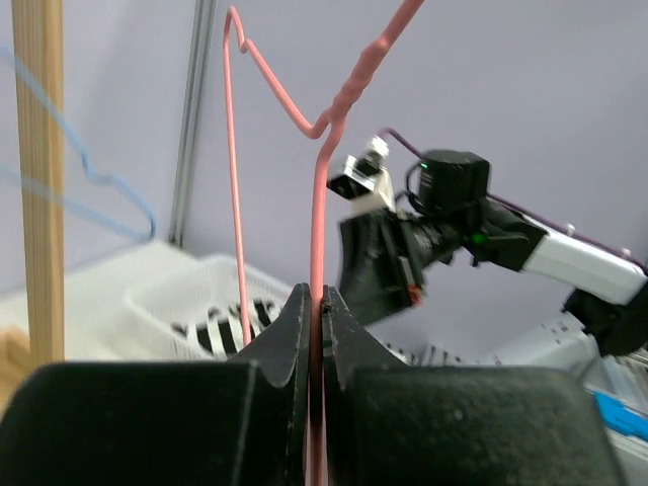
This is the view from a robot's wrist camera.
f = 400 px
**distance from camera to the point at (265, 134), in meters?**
0.922

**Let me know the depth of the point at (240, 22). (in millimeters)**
816

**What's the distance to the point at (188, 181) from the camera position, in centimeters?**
103.8

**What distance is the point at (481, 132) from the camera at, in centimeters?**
74.8

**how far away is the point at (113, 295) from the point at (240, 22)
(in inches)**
24.4

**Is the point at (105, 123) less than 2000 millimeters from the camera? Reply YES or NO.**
YES

